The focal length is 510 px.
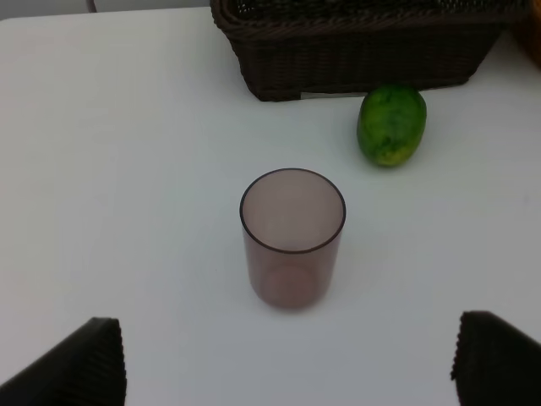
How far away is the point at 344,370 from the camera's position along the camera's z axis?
0.38 metres

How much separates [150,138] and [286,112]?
14.1cm

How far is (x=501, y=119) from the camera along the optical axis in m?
0.53

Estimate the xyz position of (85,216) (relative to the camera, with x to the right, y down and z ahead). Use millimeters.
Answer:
(-163, 15, 461)

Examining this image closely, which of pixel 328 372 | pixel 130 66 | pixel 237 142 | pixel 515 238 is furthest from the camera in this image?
pixel 130 66

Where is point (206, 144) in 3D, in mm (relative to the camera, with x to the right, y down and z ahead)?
(-62, -56, 511)

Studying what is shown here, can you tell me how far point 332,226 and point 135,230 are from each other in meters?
0.19

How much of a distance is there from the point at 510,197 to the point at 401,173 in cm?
9.8

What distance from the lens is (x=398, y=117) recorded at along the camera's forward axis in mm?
449

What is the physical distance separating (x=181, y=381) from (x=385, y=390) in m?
0.14

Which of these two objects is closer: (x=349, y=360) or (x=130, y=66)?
(x=349, y=360)

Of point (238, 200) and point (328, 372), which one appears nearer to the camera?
point (328, 372)

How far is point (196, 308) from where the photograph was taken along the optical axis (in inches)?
16.01

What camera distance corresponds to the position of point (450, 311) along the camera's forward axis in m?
0.40

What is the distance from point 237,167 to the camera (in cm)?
49.3

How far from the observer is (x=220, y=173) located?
48.9 cm

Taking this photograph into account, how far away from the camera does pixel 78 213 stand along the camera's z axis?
0.46 meters

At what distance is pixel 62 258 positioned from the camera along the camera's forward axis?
1.430 feet

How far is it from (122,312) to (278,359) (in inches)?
5.01

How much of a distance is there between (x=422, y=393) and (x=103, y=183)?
1.066 ft

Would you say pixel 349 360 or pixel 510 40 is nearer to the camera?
pixel 349 360

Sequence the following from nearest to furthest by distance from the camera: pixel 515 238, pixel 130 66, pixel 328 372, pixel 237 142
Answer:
pixel 328 372 → pixel 515 238 → pixel 237 142 → pixel 130 66

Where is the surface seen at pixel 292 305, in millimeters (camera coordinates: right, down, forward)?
(17, 80, 391)
